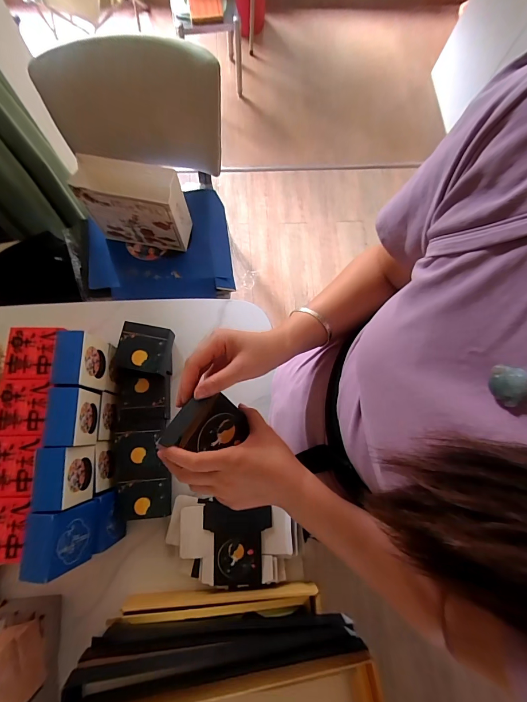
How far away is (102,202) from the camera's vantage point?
0.846 meters

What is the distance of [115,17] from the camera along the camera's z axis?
5.925 ft

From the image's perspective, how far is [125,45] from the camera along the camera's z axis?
0.768 m

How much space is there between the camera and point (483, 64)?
4.497ft

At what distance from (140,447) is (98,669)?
0.300 m

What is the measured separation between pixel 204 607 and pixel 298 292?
1.244 meters

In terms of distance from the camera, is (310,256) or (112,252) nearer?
(112,252)

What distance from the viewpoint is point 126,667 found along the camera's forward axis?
0.420 metres

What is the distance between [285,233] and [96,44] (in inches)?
37.08

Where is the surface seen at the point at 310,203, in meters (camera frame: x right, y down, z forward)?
(0.223, -0.701, 1.584)

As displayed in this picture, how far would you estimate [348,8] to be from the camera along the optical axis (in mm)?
1760

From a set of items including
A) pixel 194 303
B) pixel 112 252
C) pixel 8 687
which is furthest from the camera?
pixel 112 252

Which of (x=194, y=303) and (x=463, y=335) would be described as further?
(x=194, y=303)

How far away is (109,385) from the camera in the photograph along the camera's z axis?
1.922ft

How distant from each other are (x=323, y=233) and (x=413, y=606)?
149.9cm

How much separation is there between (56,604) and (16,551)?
185 millimetres

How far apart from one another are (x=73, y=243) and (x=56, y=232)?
0.356 m

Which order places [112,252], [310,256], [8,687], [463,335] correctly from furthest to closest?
[310,256] → [112,252] → [8,687] → [463,335]

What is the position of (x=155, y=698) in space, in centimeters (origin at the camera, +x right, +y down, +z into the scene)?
(-13.6, 43.6, 39.4)

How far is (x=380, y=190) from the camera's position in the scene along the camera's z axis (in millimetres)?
1610

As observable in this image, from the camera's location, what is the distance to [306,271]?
1.530 metres

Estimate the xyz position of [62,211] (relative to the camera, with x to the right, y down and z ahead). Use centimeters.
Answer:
(-80.7, -56.0, 131.3)

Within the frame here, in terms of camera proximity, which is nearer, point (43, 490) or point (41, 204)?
point (43, 490)
